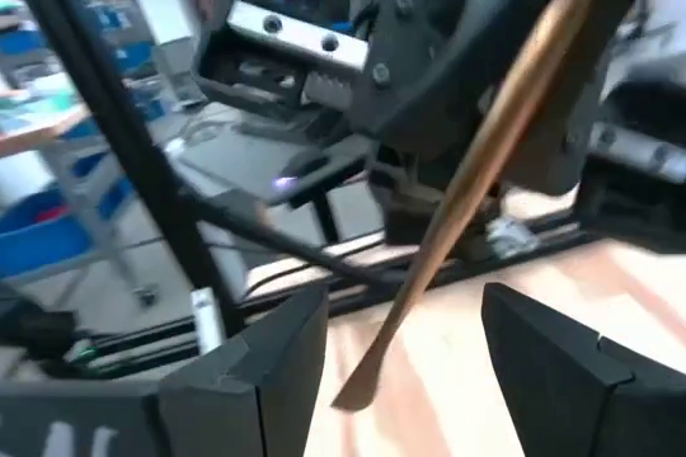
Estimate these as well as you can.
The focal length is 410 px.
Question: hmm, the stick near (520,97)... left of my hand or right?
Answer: Right.

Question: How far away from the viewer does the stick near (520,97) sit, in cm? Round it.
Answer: 9 cm.

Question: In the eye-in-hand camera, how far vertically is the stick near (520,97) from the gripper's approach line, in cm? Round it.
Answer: 5 cm up.

